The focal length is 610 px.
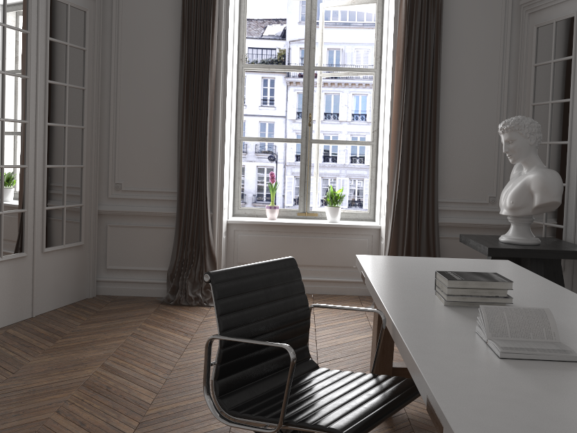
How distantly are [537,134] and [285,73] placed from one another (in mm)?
5206

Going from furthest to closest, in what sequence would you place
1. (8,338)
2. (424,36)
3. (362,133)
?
(362,133) → (424,36) → (8,338)

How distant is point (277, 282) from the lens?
224cm

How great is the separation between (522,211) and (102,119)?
3.66 m

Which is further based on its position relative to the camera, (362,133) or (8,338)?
(362,133)

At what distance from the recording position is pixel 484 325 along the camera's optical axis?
194 cm

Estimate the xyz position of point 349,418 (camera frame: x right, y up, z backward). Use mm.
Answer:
(177, -581, -1796)

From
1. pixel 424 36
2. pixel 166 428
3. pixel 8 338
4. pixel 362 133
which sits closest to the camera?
pixel 166 428

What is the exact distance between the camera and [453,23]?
539cm

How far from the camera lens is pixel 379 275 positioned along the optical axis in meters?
3.00

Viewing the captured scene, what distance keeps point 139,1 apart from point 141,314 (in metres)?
2.75

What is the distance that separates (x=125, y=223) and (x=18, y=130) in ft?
4.54

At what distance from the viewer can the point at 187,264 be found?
18.1 feet

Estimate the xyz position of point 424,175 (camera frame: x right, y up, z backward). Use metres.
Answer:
(1.19, 0.36, -5.37)

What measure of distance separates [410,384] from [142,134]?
13.4 feet

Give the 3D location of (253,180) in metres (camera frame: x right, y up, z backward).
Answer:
(-0.52, 0.54, -9.07)

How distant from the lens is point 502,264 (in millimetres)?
3457

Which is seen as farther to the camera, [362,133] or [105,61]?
[362,133]

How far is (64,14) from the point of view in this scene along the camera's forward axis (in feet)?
16.2

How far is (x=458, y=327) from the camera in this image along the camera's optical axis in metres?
2.09

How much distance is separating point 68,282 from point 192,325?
1.26 meters

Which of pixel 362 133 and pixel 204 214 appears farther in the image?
pixel 362 133

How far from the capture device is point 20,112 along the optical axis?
4547 millimetres
